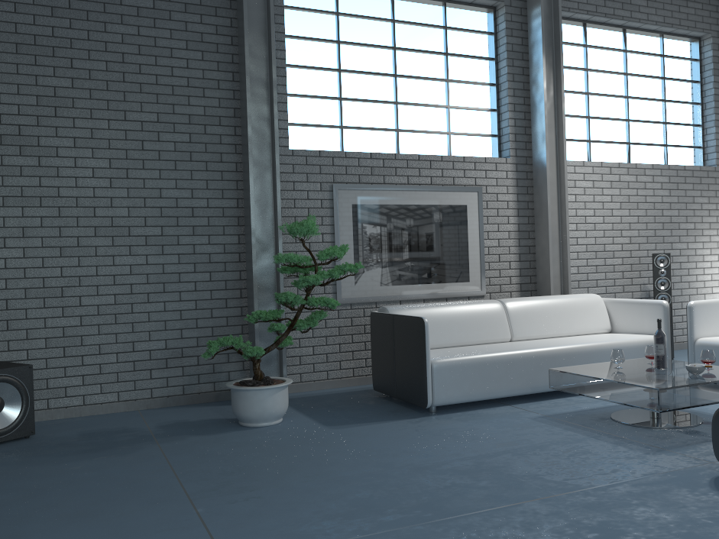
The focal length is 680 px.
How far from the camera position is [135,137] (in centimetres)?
509

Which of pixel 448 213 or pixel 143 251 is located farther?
pixel 448 213

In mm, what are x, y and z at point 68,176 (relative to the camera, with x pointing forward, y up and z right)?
(4902, 670, -2100)

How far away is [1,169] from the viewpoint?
4.73 metres

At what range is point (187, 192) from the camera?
524cm

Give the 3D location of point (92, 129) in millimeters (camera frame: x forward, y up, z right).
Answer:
(4969, 1026, -1956)

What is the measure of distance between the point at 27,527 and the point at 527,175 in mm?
5186

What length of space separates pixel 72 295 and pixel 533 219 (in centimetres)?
416

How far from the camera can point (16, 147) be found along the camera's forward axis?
4.77 meters

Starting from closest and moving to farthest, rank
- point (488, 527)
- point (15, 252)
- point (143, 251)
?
point (488, 527)
point (15, 252)
point (143, 251)

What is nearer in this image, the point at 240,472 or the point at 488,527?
the point at 488,527

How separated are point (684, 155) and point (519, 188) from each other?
2.48 m

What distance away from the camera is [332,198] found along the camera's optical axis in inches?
225

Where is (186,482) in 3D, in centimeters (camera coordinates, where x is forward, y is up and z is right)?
(325, -102, -83)

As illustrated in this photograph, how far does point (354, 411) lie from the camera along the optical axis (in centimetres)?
475

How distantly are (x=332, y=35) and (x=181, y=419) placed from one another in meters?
3.48

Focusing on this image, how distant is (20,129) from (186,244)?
4.58ft

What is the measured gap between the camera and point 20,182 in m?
4.77

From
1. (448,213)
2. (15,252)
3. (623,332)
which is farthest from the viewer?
(448,213)

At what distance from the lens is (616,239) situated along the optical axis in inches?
274

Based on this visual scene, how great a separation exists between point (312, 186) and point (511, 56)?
243 cm

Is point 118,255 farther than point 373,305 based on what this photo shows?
No

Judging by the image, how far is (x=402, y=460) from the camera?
349 cm
